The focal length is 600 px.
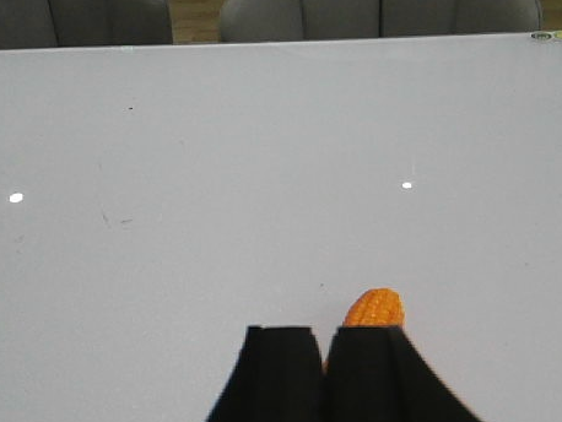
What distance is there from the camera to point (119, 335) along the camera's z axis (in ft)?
1.486

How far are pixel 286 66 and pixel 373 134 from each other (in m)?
0.197

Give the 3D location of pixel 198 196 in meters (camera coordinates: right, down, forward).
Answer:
(-0.078, -0.013, 0.576)

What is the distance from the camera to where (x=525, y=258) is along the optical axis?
18.64 inches

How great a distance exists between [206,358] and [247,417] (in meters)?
0.353

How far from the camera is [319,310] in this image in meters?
0.452

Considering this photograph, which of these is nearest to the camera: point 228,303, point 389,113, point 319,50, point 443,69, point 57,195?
point 228,303

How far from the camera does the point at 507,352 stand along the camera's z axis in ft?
1.334

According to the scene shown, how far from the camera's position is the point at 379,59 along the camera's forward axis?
0.770 m

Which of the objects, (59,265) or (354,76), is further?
(354,76)

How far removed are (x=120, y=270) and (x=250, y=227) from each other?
0.114 meters

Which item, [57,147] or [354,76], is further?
[354,76]

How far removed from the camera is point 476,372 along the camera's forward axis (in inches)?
15.64

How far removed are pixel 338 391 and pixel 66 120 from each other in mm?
682

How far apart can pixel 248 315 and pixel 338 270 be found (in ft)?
0.268

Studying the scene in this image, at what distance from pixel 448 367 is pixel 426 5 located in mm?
688

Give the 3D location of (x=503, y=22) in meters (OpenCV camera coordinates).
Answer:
(0.324, -0.274, 0.866)

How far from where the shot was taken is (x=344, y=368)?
9.9cm

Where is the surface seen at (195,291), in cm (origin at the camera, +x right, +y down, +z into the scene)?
(-6.7, 6.3, 48.1)

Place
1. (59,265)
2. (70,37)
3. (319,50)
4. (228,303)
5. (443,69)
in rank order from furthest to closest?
(70,37), (319,50), (443,69), (59,265), (228,303)

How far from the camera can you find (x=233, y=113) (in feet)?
2.280

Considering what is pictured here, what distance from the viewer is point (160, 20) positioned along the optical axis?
1017 mm

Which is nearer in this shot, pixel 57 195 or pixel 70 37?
pixel 57 195
